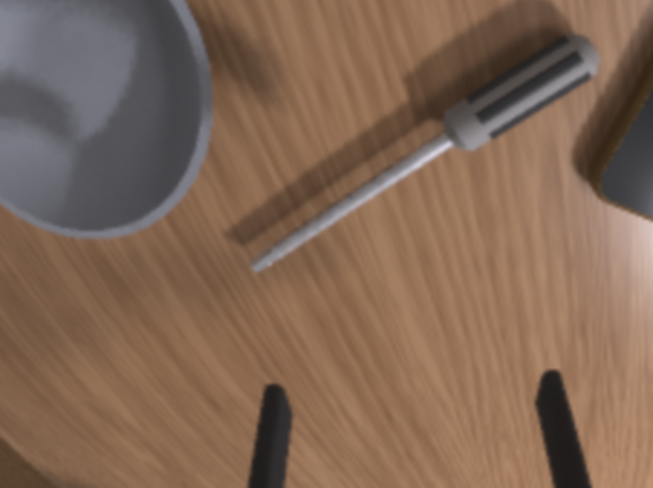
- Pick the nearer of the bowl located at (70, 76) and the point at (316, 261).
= bowl located at (70, 76)
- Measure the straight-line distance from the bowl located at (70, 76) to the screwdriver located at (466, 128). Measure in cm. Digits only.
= 12
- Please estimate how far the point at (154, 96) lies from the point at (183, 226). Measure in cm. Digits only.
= 5
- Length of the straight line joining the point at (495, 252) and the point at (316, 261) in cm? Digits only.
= 6
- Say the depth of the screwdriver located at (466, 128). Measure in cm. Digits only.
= 14
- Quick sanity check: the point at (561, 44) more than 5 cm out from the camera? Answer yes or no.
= yes
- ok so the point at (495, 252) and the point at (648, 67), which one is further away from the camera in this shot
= point at (495, 252)
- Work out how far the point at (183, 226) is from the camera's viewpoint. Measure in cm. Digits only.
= 18
